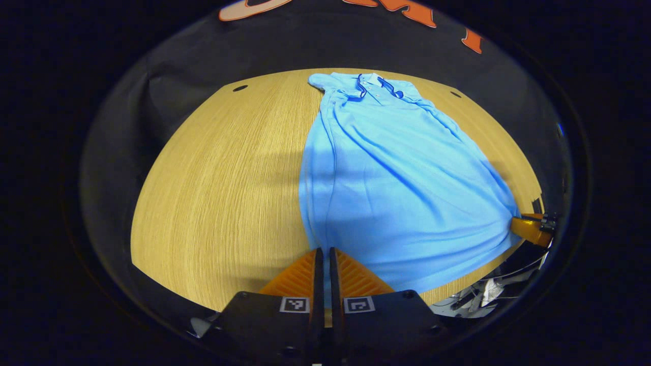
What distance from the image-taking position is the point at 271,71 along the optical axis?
0.455 m

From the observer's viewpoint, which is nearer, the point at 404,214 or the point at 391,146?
the point at 404,214

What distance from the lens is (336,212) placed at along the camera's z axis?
165mm

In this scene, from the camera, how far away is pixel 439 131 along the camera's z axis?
23.6 cm

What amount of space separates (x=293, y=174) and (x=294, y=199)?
0.038 m

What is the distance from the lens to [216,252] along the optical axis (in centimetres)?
14.3

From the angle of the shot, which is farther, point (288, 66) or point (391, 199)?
point (288, 66)

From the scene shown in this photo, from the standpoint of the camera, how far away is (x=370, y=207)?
16.6 centimetres

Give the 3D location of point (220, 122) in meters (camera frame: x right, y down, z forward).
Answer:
(-0.232, -0.162, 0.282)

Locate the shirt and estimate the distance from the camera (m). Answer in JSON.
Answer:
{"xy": [391, 177], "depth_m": 0.185}

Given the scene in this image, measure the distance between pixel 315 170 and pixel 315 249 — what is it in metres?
0.104

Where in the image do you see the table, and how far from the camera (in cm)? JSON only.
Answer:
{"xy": [229, 177], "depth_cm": 19.8}

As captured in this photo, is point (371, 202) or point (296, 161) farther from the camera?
point (296, 161)

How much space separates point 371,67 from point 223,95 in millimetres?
566

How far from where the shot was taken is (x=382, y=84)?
356mm

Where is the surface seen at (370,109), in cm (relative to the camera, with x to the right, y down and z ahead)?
(8.5, -16.6, 26.6)

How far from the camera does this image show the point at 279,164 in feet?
0.679

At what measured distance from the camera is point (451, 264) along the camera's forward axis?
0.122 m

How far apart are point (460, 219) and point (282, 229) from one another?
214mm
